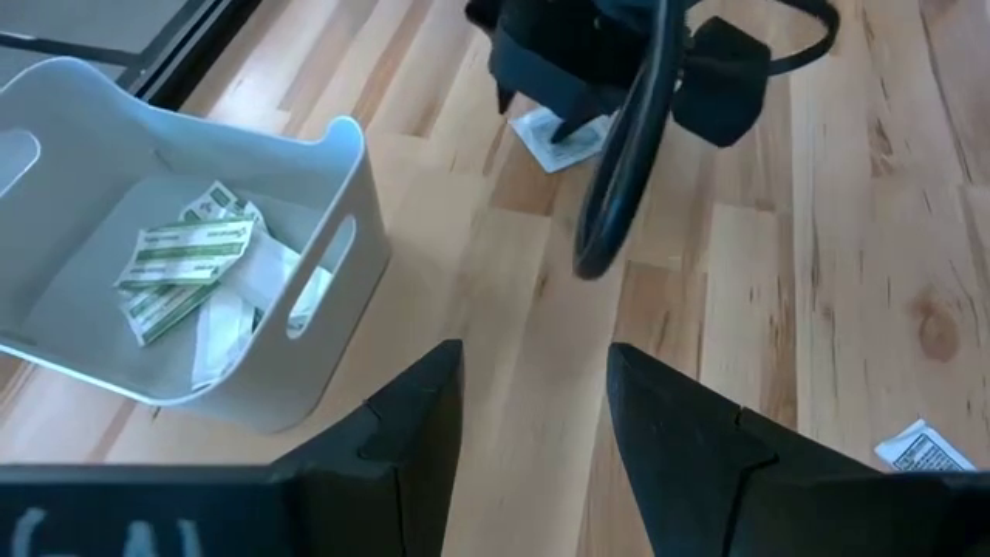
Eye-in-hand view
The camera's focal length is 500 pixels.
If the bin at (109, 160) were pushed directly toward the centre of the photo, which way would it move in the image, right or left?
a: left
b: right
b
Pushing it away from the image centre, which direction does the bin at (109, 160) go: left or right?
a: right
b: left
b
